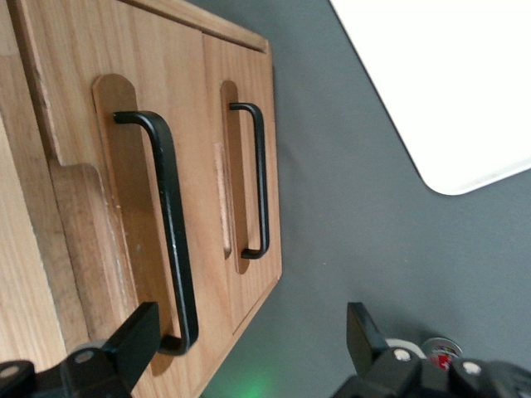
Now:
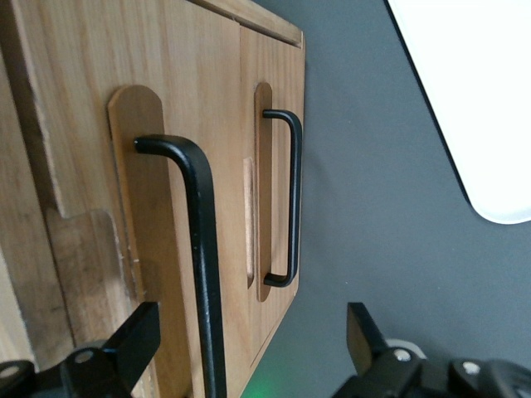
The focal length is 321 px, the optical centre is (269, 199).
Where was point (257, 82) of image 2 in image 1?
[222, 80]
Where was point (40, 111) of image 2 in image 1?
[44, 87]
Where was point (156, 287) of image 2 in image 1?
[135, 232]
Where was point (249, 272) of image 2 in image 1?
[226, 246]
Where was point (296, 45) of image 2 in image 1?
[261, 51]
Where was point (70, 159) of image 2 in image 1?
[66, 123]
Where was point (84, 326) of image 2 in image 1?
[78, 252]
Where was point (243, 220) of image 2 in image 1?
[216, 196]
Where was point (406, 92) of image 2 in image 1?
[359, 86]
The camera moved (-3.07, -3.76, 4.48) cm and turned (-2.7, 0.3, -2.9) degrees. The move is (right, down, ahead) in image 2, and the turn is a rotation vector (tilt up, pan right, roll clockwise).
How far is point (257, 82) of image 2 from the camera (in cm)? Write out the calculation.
Match in image 1: (222, 80)
Lens distortion: small
Without the rotation = (222, 80) rotated by (2.7, -0.3, 2.9) degrees = (226, 60)
Parallax in x = 226 - 257 = -31 px
Pixels from centre = 226 - 269 = -43 px
Depth = (focal length * move right - pixels from centre * move ahead) / parallax = (321 * (-3.07) - (-43) * 4.48) / (-31) = (-985.47 - (-192.64)) / (-31) = -792.83 / (-31) = 25.6 cm
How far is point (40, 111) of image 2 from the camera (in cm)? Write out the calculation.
Match in image 1: (44, 87)
Lens distortion: small
Without the rotation = (44, 87) rotated by (2.7, -0.3, 2.9) degrees = (44, 58)
Parallax in y = 58 - 111 = -53 px
Pixels from centre = 58 - 199 = -141 px
Depth = (focal length * move down - pixels from centre * move ahead) / parallax = (321 * (-3.76) - (-141) * 4.48) / (-53) = (-1206.96 - (-631.68)) / (-53) = -575.28 / (-53) = 10.9 cm
